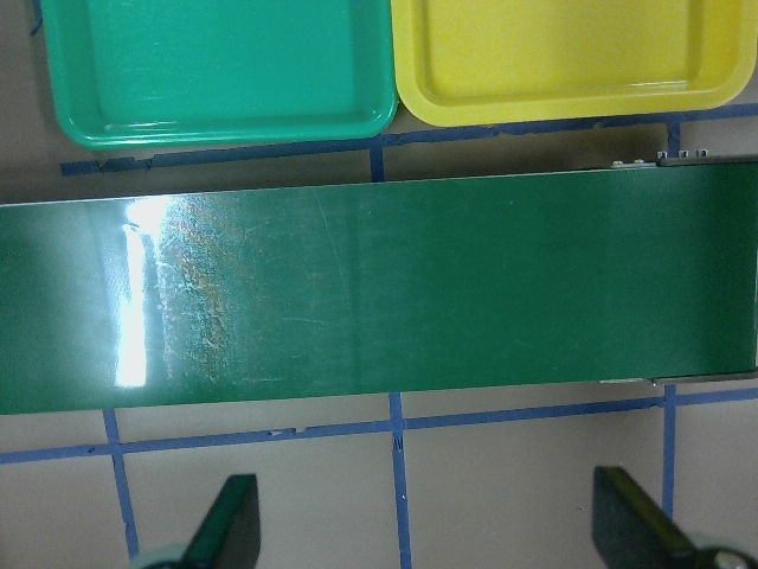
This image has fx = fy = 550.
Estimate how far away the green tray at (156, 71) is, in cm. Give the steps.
Actual span ≈ 24.9 cm
Edge pixels: (51, 74), (392, 74)
Span in the image = 392 − 51 = 341 px
Depth = focal length × actual span / span in the image = 550 × 24.9 / 341 = 40.2 cm
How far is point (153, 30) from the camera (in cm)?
41.3
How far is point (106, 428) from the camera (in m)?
0.472
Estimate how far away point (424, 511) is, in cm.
49.2
